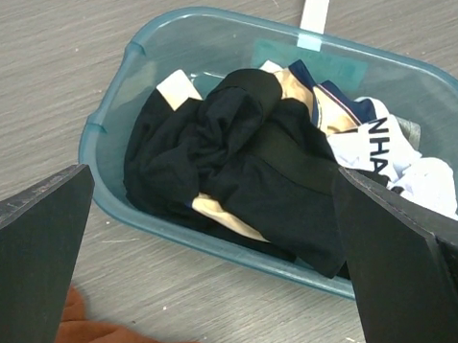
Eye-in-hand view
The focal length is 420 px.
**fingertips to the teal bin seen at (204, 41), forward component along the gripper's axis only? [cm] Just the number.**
30

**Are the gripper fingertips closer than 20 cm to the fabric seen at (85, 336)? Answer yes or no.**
No.

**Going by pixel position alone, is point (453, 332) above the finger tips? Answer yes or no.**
No.

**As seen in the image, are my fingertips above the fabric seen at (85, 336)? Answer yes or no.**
Yes.

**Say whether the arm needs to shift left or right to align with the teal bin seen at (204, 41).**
left

